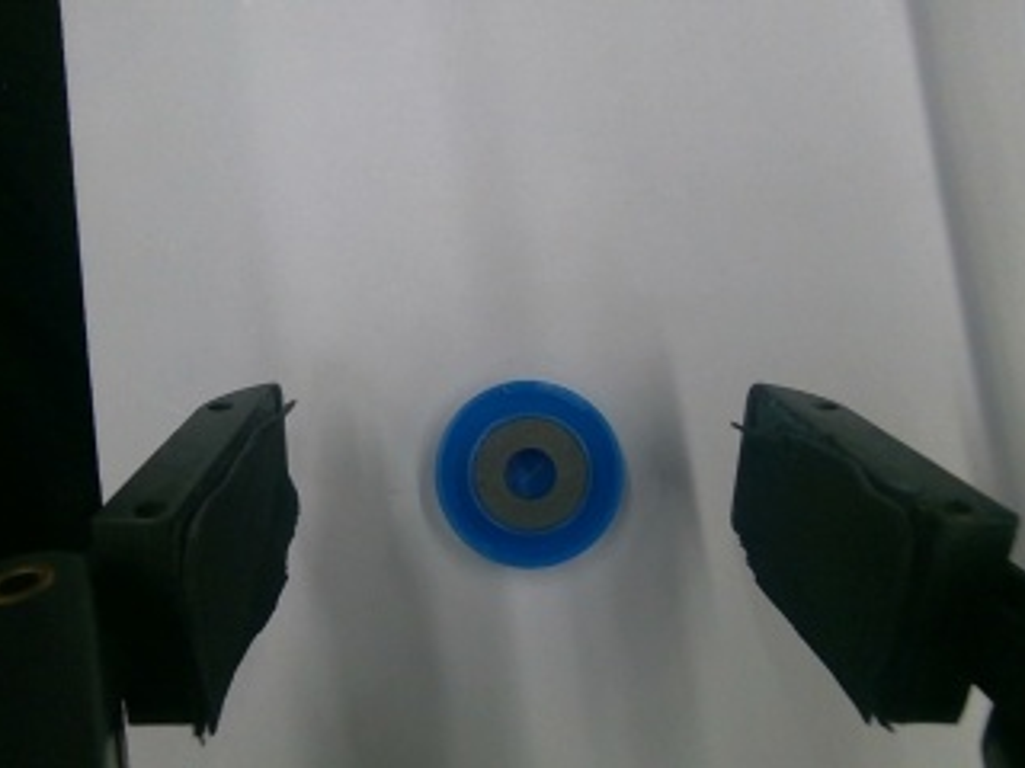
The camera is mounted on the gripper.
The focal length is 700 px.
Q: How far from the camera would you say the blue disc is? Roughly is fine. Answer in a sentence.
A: The blue disc sits 111 millimetres from the camera.
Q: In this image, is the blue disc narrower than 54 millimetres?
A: Yep
